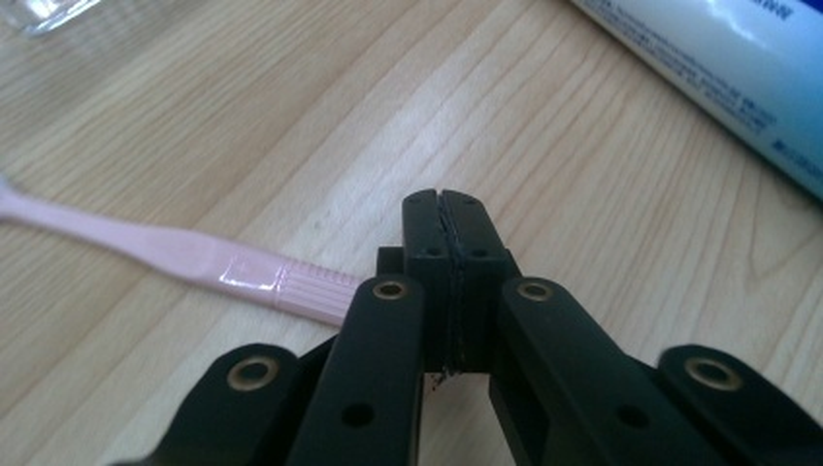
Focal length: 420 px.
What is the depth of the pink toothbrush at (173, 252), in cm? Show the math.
Real size: about 1.1 cm
Opposite edges: (167, 272), (180, 230)
Size in the image = sqrt((180 - 167)^2 + (272 - 230)^2) = 44 px
Distance = focal length * real size / size in the image = 420 * 1.1 / 44 = 10.5 cm
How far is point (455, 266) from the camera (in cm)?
8.1
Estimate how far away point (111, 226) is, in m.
0.11
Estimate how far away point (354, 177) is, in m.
0.12
